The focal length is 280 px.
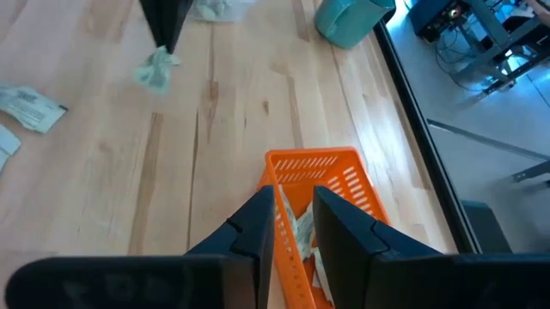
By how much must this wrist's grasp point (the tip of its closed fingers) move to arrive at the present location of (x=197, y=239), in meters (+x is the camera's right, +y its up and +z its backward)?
(-0.075, -0.055, -0.130)

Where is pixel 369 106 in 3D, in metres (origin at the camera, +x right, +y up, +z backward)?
(0.156, 0.076, -0.454)

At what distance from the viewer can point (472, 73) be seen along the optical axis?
3.05 meters

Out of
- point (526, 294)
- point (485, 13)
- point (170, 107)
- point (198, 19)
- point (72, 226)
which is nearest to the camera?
point (526, 294)

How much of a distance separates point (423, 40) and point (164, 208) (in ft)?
11.71

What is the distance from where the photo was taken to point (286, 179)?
11.62 inches

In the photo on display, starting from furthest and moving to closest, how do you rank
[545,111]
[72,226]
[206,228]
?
[545,111] → [206,228] → [72,226]

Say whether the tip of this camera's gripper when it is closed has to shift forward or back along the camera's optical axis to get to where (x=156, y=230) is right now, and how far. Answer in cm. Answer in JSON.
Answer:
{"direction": "forward", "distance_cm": 12.0}

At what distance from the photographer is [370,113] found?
445mm

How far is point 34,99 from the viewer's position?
229mm

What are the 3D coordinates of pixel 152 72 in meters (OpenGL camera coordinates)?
(-0.103, 0.069, -0.240)

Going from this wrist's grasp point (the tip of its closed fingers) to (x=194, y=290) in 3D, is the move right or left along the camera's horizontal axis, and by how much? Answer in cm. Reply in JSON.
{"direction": "left", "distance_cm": 2.1}

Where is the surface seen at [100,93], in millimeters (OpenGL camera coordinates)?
(-163, 57, -265)

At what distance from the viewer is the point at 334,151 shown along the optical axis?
0.28 metres

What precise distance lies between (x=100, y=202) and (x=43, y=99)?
10.2cm

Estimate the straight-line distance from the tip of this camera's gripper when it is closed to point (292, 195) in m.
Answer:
0.19

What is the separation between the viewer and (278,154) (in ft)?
0.81

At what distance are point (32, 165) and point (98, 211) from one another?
6.1 centimetres

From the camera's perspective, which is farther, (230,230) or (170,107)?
(170,107)

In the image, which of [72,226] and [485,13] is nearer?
[72,226]

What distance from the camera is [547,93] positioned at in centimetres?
370.2

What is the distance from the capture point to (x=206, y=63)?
0.34m

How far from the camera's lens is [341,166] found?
306 millimetres

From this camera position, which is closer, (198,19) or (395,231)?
(395,231)

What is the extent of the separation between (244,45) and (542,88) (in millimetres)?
5082

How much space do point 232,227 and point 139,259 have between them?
3.7 centimetres

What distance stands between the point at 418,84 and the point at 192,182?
2725 millimetres
